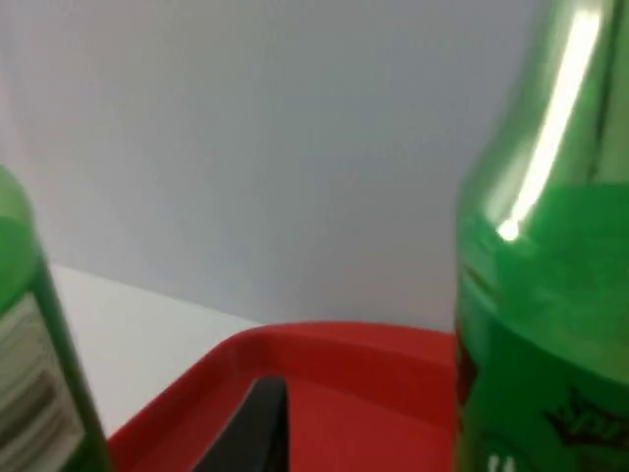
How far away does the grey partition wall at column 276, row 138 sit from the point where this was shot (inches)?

10.9 inches

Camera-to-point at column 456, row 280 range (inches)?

10.4 inches

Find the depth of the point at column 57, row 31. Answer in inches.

12.4 inches

